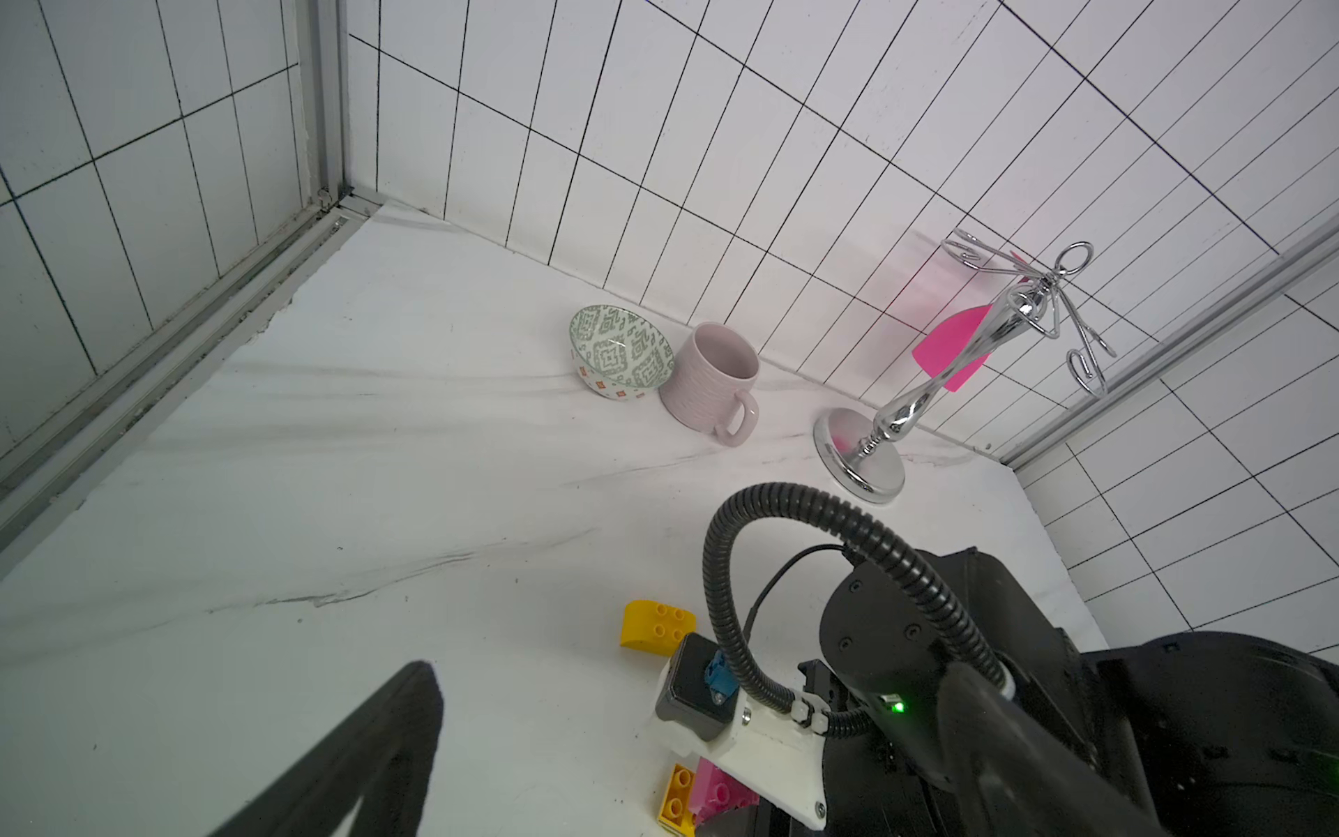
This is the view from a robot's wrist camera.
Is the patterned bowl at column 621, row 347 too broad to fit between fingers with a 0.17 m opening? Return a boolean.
false
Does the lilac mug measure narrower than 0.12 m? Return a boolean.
true
